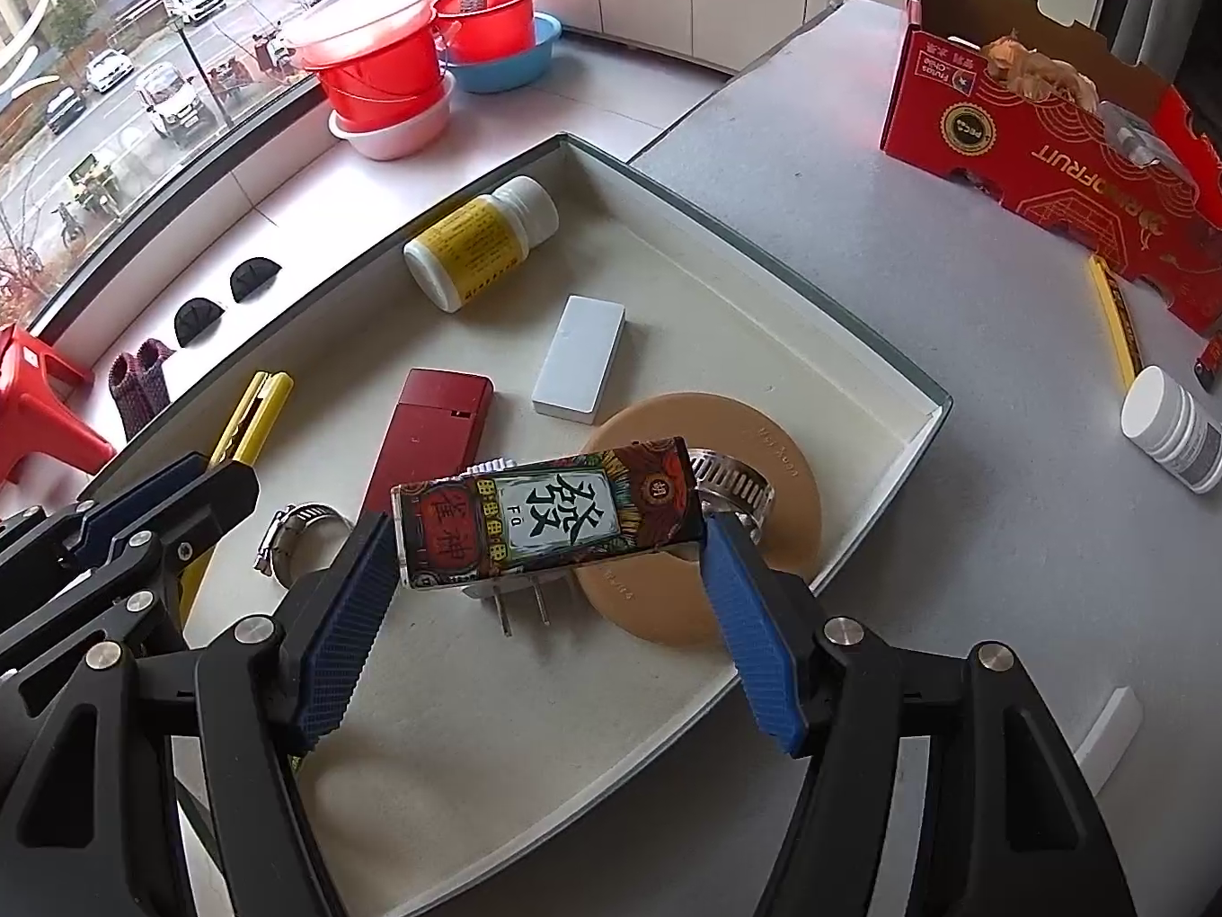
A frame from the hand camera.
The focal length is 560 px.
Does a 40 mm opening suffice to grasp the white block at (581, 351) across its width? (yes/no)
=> Yes.
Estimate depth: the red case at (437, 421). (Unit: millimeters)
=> Roughly 196 mm.
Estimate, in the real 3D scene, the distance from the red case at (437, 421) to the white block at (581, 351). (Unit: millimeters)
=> Roughly 59 mm.
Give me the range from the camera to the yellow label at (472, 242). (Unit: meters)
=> Roughly 0.215 m.
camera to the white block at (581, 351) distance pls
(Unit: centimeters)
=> Roughly 20.5 cm.
